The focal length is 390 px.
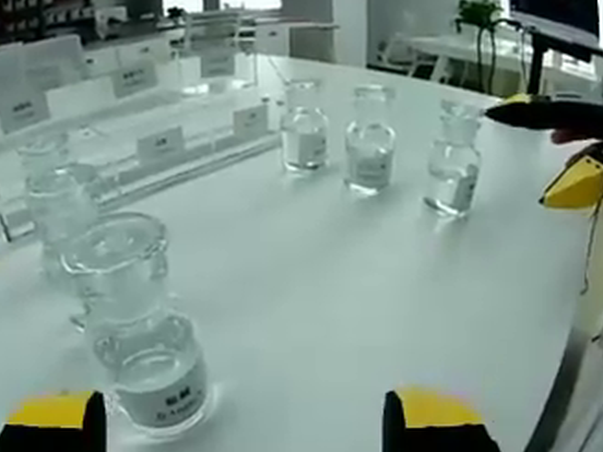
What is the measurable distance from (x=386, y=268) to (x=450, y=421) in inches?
6.73

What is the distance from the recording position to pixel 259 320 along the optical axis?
21.4cm

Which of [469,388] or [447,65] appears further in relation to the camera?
[447,65]

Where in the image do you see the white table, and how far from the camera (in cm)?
[378,292], 23.7 cm

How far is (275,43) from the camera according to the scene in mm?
2946

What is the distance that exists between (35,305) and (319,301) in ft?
0.60

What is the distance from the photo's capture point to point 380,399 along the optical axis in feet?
0.56

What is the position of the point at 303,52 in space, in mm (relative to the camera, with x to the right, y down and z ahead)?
(63, -1888, 3986)

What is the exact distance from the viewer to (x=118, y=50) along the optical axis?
6.942 feet

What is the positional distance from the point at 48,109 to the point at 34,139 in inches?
1.22

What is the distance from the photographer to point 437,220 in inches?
12.21

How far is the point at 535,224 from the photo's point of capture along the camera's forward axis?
307mm

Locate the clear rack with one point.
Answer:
(130,124)

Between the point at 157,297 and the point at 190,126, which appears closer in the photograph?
the point at 157,297

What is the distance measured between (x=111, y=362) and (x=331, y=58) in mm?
4138

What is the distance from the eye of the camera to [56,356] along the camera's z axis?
0.572ft

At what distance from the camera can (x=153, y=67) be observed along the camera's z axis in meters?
0.36

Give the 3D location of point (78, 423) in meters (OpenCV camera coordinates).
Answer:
(-0.054, 0.051, 0.077)

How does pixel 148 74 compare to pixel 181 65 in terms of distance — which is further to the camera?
pixel 181 65
